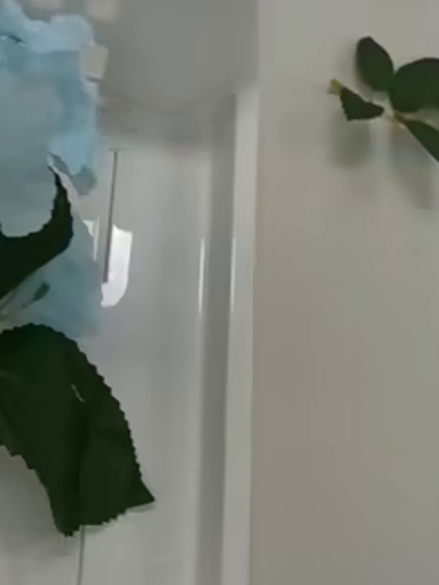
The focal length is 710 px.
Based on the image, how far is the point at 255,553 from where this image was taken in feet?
1.111

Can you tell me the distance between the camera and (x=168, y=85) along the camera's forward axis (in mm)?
377

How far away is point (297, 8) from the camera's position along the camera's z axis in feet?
1.504

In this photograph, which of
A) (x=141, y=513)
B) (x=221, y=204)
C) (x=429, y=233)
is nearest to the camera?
(x=141, y=513)

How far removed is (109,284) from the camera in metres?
0.354

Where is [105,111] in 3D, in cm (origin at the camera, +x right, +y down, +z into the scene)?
(-6.0, -9.6, 38.2)

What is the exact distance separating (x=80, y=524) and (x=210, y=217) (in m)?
0.169

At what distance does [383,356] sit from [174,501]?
145 millimetres

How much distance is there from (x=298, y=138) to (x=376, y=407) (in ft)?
0.540

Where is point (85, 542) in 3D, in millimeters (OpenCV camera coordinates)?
(-60, 112, 312)

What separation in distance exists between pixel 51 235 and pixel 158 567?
158mm

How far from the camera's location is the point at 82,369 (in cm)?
32.4

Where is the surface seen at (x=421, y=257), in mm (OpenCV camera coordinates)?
(121, -21, 424)

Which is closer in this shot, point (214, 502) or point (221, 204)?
point (214, 502)

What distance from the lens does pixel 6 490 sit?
309mm

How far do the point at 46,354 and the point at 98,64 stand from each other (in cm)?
15.3

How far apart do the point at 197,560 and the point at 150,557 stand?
2.3 cm

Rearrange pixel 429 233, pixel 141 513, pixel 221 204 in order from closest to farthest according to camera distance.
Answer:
1. pixel 141 513
2. pixel 221 204
3. pixel 429 233

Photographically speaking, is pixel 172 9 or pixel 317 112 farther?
pixel 317 112

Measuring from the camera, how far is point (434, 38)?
1.592ft

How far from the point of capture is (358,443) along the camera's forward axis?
1.224 feet

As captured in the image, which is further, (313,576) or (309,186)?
(309,186)

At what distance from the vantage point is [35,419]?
0.901 ft
